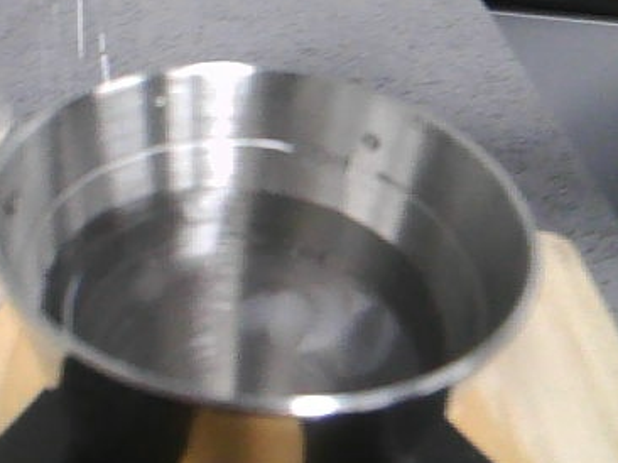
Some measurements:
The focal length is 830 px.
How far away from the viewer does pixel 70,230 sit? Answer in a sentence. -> Its depth is about 3.2 in.
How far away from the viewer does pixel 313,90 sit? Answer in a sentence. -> Its depth is about 3.6 in.
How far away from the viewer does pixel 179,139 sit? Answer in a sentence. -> Its depth is about 3.5 in.
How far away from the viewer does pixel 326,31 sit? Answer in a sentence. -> Its depth is about 18.6 in.
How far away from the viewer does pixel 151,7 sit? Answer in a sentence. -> Its depth is about 18.2 in.
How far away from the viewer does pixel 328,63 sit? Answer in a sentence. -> Its depth is about 17.3 in.
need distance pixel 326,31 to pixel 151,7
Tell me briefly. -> 4.0 in or so.
